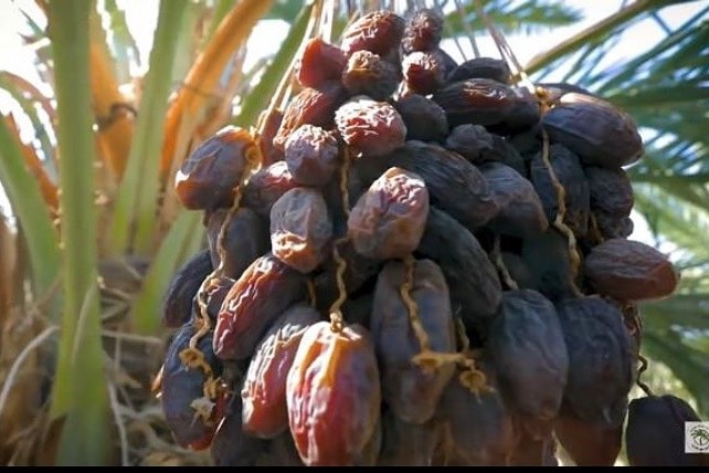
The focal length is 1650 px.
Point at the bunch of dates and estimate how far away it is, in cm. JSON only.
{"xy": [418, 270], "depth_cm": 47.4}
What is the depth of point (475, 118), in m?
0.532
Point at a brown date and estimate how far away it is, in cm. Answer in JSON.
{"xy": [405, 343], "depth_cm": 46.0}
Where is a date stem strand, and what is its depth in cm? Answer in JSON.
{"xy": [336, 252], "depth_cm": 48.2}
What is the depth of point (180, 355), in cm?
50.6
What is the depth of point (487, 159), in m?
0.521
